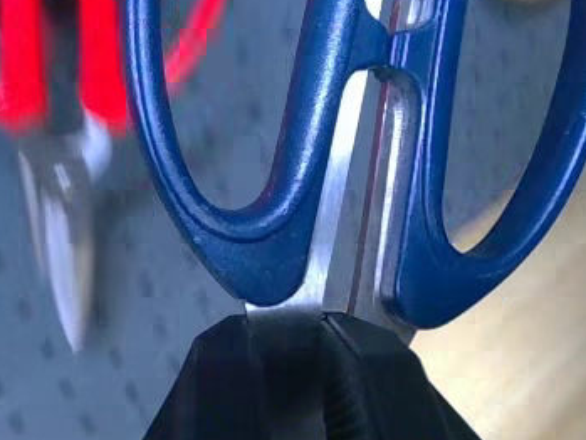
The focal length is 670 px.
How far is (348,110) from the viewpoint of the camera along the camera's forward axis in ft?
0.33

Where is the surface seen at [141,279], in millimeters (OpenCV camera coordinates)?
(-63, 25, 271)

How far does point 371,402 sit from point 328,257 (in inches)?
1.20

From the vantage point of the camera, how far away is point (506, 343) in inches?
13.79

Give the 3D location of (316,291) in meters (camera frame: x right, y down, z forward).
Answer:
(0.003, 0.011, 0.099)

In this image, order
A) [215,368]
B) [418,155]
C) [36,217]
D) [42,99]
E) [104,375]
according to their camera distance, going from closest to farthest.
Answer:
[215,368] < [418,155] < [42,99] < [36,217] < [104,375]

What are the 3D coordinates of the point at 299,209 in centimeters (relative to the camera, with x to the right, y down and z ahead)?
(0.1, -0.1, 9.4)

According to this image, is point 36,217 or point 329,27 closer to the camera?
point 329,27

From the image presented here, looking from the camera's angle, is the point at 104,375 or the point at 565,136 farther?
the point at 104,375

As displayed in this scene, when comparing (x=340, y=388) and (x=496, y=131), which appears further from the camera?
(x=496, y=131)

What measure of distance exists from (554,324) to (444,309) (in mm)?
278

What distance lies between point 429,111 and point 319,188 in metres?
0.02

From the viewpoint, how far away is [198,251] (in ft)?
0.30

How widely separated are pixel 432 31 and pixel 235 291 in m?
0.05

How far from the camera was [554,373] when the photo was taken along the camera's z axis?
333 mm

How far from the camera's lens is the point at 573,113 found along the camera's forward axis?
0.366 ft

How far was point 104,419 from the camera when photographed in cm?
28.9

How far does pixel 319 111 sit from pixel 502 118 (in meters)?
0.32

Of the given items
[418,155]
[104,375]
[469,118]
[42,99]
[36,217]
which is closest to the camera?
[418,155]

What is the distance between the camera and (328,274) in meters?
0.10

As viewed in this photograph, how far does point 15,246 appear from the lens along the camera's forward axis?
22.7 cm

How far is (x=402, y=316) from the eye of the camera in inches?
4.08
